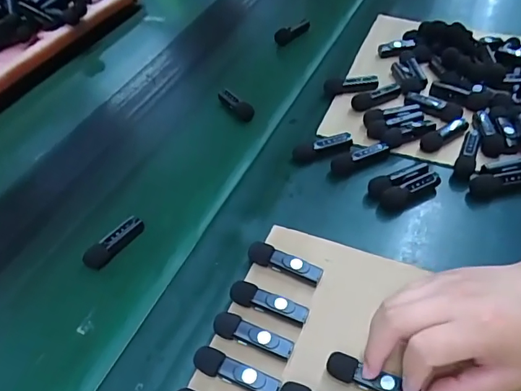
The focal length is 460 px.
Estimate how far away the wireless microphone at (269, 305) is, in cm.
36.7
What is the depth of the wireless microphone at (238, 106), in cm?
56.0
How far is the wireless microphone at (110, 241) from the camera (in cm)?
43.0
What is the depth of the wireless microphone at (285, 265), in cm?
39.0
